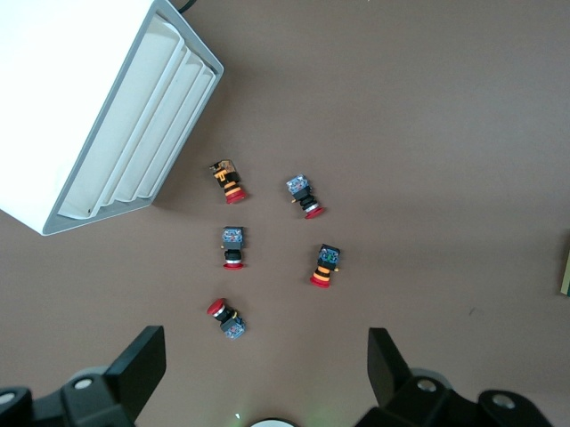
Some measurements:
<question>how far the spot at <376, 120> from the point at <231, 323>
[meters] Tell me briefly.</question>
<answer>About 0.464 metres apart.</answer>
<question>How far back from the lens is the spot at <180, 272>? [meters] Answer in a sentence.</question>
<answer>Its depth is about 0.671 metres.</answer>
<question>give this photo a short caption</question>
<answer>small toy-like figures scattered near a gripper</answer>
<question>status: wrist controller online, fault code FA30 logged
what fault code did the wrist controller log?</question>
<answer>the wrist controller logged fault code FA30.</answer>
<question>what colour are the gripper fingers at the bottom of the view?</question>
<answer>black</answer>
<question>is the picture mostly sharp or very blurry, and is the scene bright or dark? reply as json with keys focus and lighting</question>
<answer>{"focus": "mostly sharp", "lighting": "bright"}</answer>
<question>depth from camera for the spot at <473, 71>
[meters] Tell me briefly.</question>
<answer>Roughly 0.595 metres.</answer>
<question>Estimate depth: the point at <231, 323>. [meters] Tell me briefly.</question>
<answer>0.663 metres, roughly.</answer>
